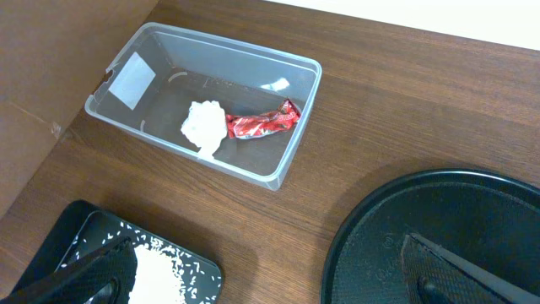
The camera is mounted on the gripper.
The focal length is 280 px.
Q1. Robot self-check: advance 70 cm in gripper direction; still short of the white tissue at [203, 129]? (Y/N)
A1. N

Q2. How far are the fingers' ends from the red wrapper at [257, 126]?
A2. 34.4 cm

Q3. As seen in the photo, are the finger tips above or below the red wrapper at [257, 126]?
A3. below

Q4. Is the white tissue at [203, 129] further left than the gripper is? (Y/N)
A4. Y

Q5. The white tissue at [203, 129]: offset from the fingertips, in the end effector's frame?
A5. left 10.9 cm, down 8.9 cm, forward 34.4 cm

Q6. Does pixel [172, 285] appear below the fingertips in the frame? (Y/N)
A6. Y

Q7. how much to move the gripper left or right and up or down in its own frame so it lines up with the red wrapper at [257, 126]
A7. left 2.1 cm, down 8.0 cm

